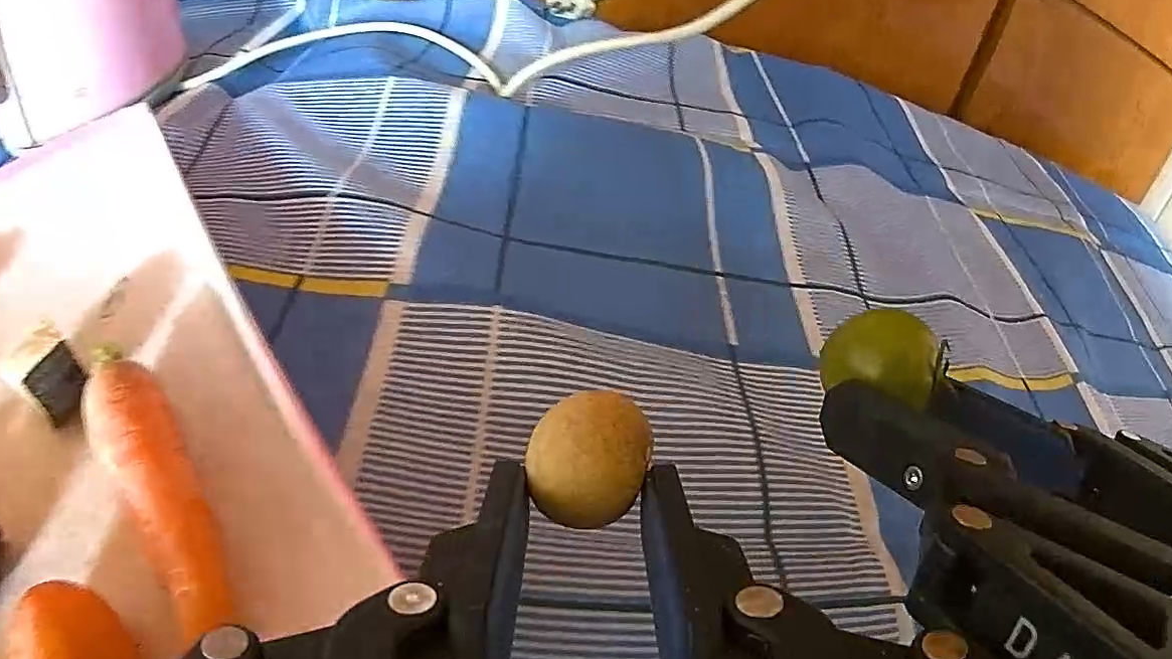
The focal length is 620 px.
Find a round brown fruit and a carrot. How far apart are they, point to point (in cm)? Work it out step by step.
Round brown fruit: at (589, 458), depth ≈ 11.1 cm
Carrot: at (153, 483), depth ≈ 12.9 cm
Offset in the image plane ≈ 11.4 cm
Depth offset = 12.9 − 11.1 = 1.8 cm
Total distance = √(offset in the image plane² + depth offset²) = √(11.4² + 1.8²) = 11.5 cm
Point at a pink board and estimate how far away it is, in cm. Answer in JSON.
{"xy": [113, 221], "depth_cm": 22.3}
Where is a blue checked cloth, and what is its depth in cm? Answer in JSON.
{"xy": [638, 221], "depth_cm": 28.6}
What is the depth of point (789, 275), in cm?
28.1
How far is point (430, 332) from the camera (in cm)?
21.7
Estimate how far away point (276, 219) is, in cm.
24.2
